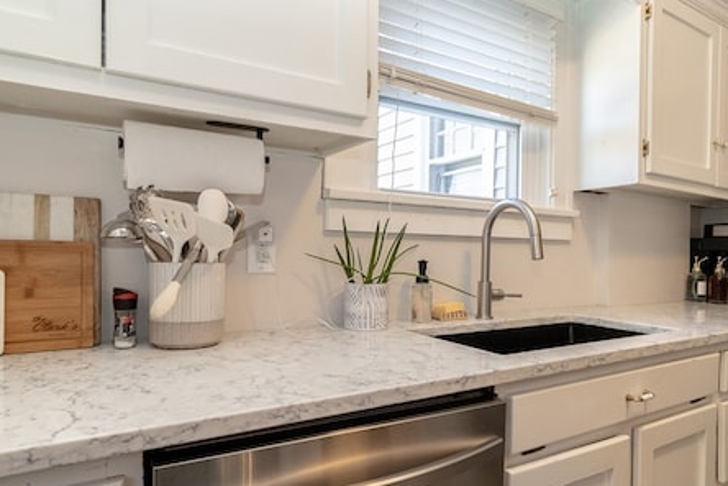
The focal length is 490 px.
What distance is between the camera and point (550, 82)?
1973 mm

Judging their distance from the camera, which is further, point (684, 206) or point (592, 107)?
point (684, 206)

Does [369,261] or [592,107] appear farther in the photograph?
[592,107]

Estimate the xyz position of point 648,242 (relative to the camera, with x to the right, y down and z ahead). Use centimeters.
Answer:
(133, 0, 217)

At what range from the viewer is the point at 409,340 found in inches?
48.2

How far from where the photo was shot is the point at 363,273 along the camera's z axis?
1.49m

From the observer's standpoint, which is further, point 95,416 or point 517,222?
point 517,222

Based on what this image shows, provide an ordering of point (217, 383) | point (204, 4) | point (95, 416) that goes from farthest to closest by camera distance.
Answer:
point (204, 4) > point (217, 383) > point (95, 416)

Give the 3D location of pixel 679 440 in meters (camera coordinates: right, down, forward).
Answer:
(0.88, 0.55, 1.26)

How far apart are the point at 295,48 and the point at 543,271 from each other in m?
1.27

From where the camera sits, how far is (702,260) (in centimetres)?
230

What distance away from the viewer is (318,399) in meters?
0.75

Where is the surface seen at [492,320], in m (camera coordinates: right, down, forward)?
(0.42, 0.25, 1.55)

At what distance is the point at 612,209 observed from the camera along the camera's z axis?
6.70ft

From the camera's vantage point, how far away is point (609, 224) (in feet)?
6.67

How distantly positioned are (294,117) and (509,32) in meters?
1.15

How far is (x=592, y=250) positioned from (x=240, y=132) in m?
1.52

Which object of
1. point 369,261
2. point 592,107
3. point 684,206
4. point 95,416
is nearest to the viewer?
point 95,416

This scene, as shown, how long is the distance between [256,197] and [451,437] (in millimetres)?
828

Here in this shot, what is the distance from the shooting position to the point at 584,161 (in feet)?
6.39

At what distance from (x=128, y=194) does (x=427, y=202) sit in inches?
33.5

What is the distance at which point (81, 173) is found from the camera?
3.91 ft

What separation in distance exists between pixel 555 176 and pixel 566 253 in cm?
32
